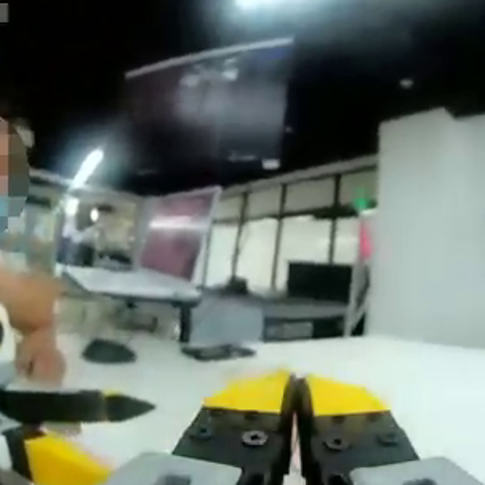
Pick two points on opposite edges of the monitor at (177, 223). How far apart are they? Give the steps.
Actual span ≈ 22.7 cm
Endpoints: (163, 272), (186, 192)
Span in pixels = √((186 − 163)² + (272 − 192)²) = 83 px
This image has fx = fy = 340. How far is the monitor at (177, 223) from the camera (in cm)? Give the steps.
Distance from the camera = focal length × actual span ÷ span in pixels = 340 × 22.7 ÷ 83 = 93.0 cm
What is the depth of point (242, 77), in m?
0.84
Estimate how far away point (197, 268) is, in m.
0.76
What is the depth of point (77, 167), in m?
4.73
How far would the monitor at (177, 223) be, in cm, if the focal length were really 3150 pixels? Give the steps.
Distance from the camera = focal length × actual span ÷ span in pixels = 3150 × 22.7 ÷ 83 = 861.5 cm
